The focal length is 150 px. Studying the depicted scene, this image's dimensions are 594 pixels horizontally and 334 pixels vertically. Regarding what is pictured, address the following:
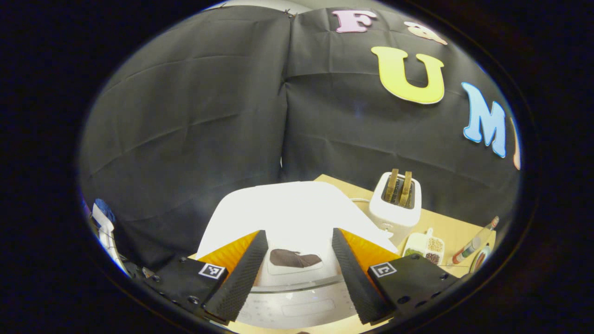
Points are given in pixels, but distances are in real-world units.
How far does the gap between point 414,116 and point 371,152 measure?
0.931 ft

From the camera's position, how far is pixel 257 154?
786 mm

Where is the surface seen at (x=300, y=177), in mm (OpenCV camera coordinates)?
(6, 59, 974)

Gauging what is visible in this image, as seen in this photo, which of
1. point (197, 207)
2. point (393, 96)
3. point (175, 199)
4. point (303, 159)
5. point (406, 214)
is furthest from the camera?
point (303, 159)

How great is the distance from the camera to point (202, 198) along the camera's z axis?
65.0cm

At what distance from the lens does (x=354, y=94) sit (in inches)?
21.66

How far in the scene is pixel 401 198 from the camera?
30.3cm

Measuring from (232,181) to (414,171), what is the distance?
0.90m

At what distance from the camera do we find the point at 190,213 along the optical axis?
2.008 ft

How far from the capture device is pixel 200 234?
2.232 ft

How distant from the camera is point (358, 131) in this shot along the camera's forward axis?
0.62m

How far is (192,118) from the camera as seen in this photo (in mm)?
496

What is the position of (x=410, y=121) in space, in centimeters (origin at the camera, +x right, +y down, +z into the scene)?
(45.9, -22.5, 45.0)

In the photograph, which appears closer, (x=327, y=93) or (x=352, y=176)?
(x=327, y=93)

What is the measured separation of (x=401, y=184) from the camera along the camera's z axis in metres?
0.34

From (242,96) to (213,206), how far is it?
0.68m

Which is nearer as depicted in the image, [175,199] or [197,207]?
[175,199]

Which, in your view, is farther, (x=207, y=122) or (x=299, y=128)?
(x=299, y=128)

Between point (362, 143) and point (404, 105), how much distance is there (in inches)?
11.37

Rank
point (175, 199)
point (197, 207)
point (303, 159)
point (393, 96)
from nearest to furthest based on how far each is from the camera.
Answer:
point (393, 96), point (175, 199), point (197, 207), point (303, 159)

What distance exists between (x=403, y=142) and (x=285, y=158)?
728 mm

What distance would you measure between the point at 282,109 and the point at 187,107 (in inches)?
20.41

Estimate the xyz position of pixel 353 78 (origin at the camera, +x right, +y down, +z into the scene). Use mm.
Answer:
(246, -470, 517)
